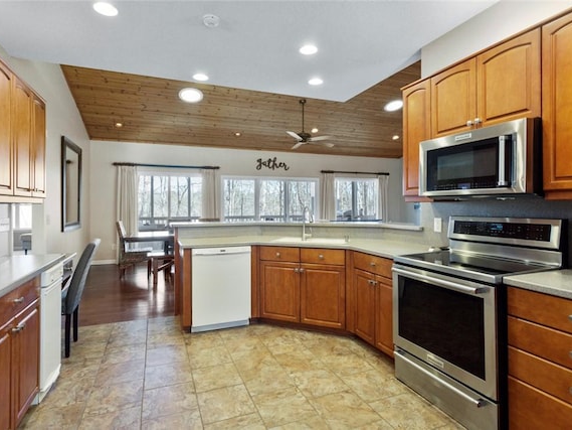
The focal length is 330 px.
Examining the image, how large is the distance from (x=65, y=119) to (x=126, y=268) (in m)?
2.59

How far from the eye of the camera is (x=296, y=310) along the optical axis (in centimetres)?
326

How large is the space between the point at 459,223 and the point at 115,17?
2.87m

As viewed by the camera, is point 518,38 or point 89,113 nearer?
point 518,38

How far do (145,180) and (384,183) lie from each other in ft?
20.8

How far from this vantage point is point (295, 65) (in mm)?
3000

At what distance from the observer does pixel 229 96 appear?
18.7ft

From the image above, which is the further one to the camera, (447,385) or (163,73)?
(163,73)

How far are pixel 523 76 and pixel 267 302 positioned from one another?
2.72 metres

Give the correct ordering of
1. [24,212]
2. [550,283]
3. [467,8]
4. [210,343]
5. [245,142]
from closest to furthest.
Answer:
[550,283], [467,8], [210,343], [24,212], [245,142]

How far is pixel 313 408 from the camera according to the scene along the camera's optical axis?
2.03 meters

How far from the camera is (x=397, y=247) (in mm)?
2899

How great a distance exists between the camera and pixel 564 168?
1738 mm

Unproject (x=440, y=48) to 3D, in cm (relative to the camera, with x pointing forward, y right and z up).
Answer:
(269, 126, 135)

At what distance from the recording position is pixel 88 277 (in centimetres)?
549

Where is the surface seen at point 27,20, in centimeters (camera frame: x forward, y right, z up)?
(224, -182, 137)

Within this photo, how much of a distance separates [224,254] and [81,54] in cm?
215

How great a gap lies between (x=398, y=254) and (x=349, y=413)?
3.72 feet

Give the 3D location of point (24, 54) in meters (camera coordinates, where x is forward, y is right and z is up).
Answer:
(2.75, -2.26, 1.38)

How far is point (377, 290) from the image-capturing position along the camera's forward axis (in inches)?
104

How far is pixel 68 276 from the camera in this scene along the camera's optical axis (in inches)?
125

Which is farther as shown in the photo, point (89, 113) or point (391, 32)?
point (89, 113)

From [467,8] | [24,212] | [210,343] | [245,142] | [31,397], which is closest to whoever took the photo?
[31,397]
